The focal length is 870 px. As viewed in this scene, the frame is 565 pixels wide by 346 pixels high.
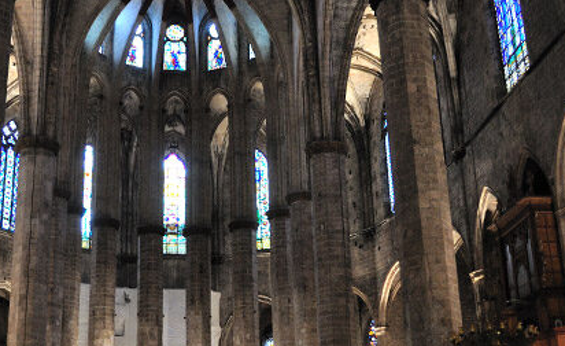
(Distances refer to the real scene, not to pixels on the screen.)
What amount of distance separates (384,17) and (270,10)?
45.0ft

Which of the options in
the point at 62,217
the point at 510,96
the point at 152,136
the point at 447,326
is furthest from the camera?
the point at 152,136

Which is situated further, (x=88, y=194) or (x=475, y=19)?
(x=88, y=194)

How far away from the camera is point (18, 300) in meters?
22.7

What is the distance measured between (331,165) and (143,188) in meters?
10.4

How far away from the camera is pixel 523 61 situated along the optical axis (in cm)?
2322

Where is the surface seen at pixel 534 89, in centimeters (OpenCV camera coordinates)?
(628, -208, 2218)

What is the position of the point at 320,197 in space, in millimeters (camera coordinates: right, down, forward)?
(1078, 700, 25309)

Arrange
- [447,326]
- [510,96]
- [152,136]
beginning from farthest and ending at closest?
[152,136]
[510,96]
[447,326]

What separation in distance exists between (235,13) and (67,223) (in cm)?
980

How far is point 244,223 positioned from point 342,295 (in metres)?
9.59

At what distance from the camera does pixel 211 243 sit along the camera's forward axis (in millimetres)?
39041

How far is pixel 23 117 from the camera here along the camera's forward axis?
24.8 meters

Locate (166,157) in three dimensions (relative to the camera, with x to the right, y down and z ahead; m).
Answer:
(-5.44, -0.74, 40.24)

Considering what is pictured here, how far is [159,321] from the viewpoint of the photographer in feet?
104

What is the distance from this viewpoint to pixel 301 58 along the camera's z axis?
27809 mm

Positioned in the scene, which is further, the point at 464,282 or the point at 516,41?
the point at 464,282

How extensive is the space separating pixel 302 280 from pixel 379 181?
7.51m

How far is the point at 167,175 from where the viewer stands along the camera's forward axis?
4002 centimetres

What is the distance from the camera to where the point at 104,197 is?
32.0 meters

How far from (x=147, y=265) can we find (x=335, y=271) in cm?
1055

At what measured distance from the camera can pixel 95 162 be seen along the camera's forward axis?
106 ft

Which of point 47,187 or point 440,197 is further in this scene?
point 47,187
